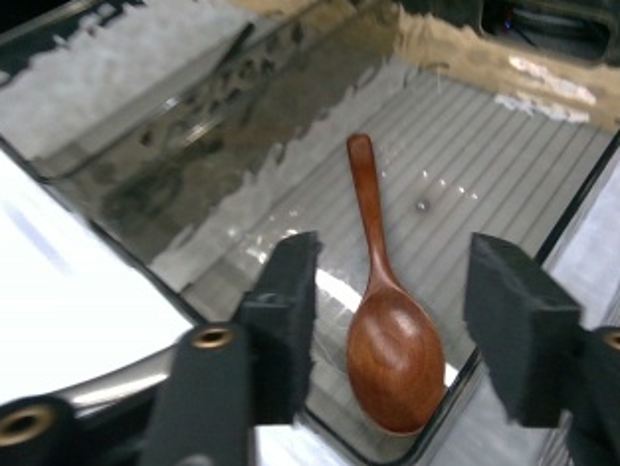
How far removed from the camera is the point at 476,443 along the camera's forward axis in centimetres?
16.7

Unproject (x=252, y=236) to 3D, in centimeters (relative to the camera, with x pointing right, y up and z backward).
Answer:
(-3.3, -0.2, -25.5)

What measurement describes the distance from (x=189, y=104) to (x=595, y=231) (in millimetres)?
219

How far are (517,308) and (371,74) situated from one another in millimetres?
238

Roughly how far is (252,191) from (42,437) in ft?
0.652

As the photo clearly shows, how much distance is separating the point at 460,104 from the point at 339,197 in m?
0.114

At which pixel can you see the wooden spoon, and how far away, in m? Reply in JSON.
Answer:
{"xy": [389, 324], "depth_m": 0.185}

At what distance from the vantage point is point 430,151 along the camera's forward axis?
26.8 cm

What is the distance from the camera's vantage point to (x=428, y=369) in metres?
0.171

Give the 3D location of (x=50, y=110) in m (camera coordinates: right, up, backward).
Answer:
(-0.185, 0.088, -0.325)

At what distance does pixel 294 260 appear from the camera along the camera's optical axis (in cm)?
9.2

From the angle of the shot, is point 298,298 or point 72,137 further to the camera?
point 72,137

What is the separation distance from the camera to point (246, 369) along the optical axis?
61 mm

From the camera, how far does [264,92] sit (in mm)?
221

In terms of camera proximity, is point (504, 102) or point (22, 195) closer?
point (504, 102)

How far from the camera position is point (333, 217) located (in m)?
0.251

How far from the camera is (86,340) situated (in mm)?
236

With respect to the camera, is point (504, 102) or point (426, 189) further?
point (504, 102)
